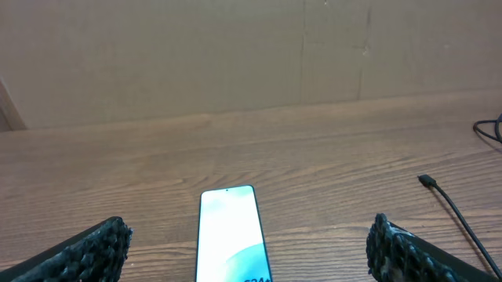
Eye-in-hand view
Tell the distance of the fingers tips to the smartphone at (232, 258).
0.193 meters.

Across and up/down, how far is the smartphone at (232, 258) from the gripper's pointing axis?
Left by 0.019 meters, then down by 0.155 meters.

